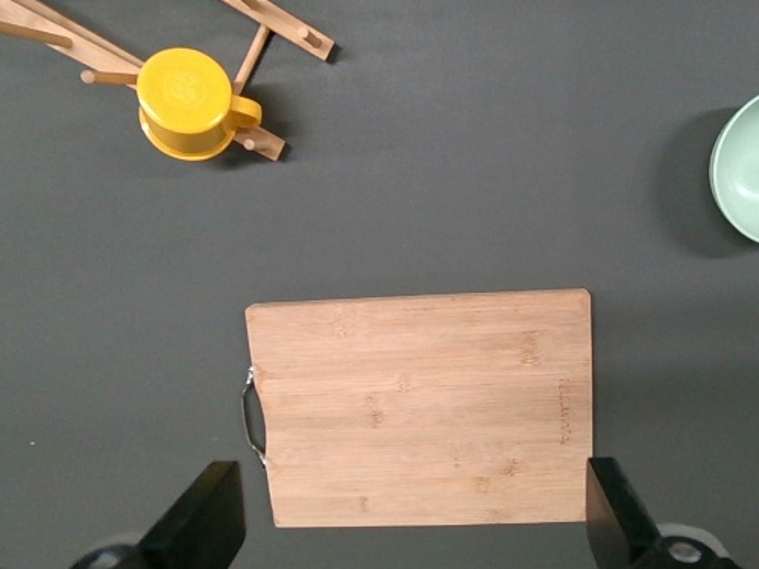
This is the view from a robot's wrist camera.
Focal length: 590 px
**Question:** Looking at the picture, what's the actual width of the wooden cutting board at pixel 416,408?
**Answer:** roughly 0.327 metres

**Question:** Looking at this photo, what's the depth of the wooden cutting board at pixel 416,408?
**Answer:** roughly 0.581 metres

